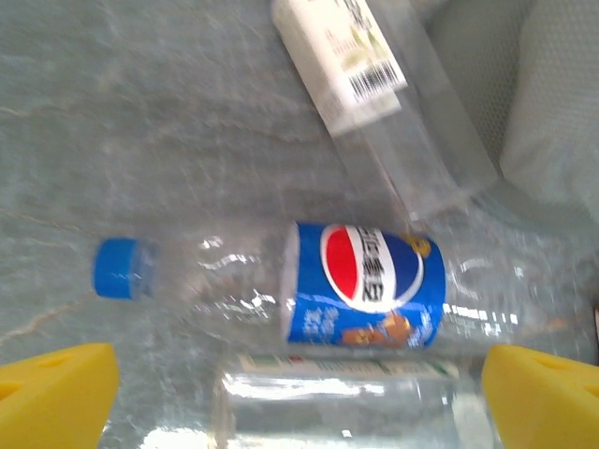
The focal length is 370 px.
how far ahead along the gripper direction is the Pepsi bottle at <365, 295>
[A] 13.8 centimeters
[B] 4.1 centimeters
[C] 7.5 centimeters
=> [C]
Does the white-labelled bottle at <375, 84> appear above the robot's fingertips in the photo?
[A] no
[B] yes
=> [B]
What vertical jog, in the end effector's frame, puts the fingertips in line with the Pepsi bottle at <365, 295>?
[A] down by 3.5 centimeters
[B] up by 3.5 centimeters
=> [A]
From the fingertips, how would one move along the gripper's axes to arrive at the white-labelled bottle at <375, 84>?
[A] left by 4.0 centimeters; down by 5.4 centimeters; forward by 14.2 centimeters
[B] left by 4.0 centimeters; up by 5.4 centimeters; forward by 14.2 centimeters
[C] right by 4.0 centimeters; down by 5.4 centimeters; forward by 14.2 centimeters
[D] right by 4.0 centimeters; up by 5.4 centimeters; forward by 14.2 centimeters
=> [D]
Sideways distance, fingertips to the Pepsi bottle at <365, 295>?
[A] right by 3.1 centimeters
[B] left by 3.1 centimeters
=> [A]
